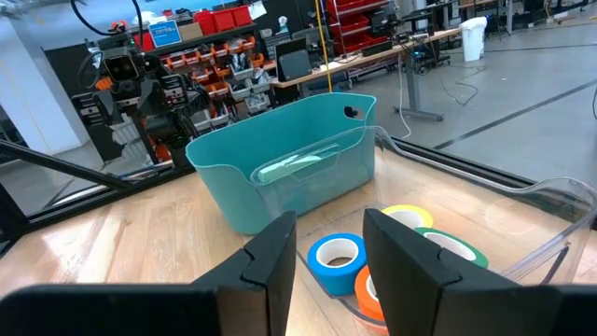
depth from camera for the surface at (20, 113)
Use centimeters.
About 387.3 centimeters.
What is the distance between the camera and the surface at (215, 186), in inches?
About 14.8 inches.
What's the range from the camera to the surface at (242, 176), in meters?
About 0.360 meters.
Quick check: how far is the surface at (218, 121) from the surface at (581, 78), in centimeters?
About 341.8 centimeters.
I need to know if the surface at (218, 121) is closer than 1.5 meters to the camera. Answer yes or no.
No.
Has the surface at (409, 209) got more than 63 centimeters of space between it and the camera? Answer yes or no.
No.
